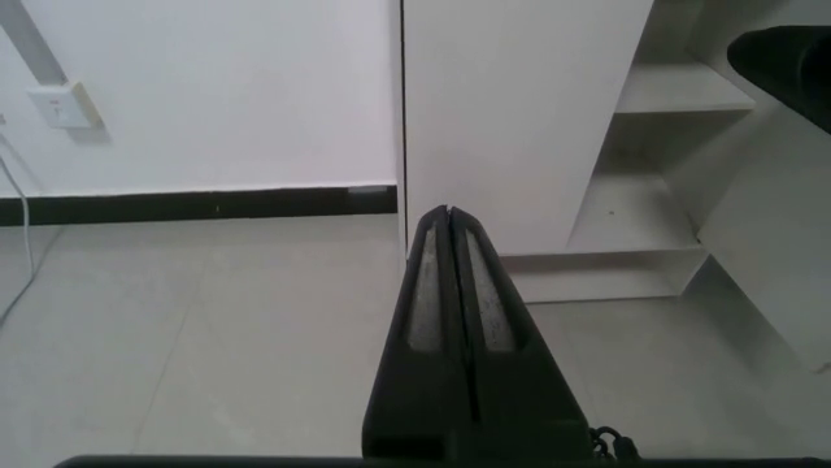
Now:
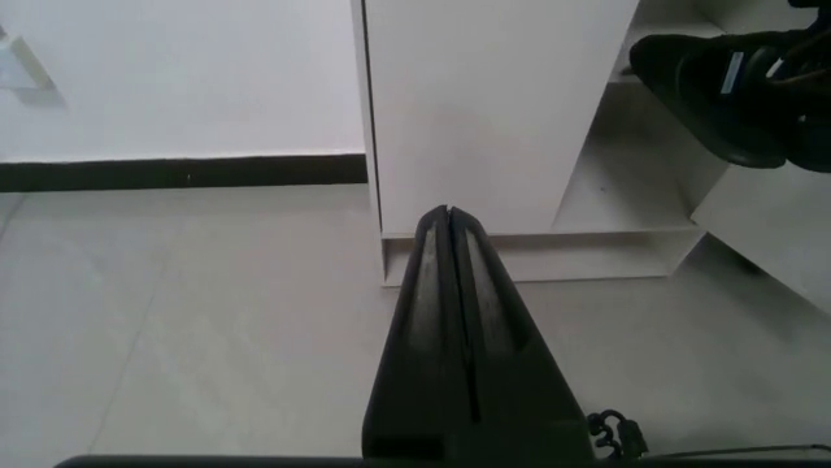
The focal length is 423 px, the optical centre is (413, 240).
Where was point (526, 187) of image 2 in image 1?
[542, 208]
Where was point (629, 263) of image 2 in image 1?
[639, 284]
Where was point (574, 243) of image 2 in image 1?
[586, 266]
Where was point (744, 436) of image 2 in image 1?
[766, 448]
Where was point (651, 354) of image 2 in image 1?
[667, 369]
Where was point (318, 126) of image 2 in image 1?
[342, 160]
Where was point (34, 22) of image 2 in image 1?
[94, 69]
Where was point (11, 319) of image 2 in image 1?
[48, 342]
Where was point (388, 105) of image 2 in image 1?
[420, 133]
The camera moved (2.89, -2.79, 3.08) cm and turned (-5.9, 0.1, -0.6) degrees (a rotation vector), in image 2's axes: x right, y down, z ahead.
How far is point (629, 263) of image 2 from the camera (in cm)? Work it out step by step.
Same point in image 1: (639, 284)
Lens distortion: small
Corrected for the turn = (639, 284) rotated by (5.9, -0.1, 0.6) degrees = (637, 243)
Shift in y = 243 - 263 = -20 px
Pixels from centre = 243 - 240 = 3 px
Depth = (focal length · move down - pixels from centre · move ahead) / shift = (423 · (-2.79) - 3 · 3.08) / (-20) = (-1180.17 - 9.24) / (-20) = -1189.41 / (-20) = 59.5 cm
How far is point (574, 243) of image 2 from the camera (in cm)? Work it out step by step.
Same point in image 1: (586, 266)
Lens distortion: small
Corrected for the turn = (586, 266) rotated by (5.9, -0.1, 0.6) degrees = (585, 224)
Shift in y = 224 - 243 = -19 px
Pixels from centre = 224 - 240 = -16 px
Depth = (focal length · move down - pixels from centre · move ahead) / shift = (423 · (-2.79) - (-16) · 3.08) / (-19) = (-1180.17 - (-49.28)) / (-19) = -1130.89 / (-19) = 59.5 cm
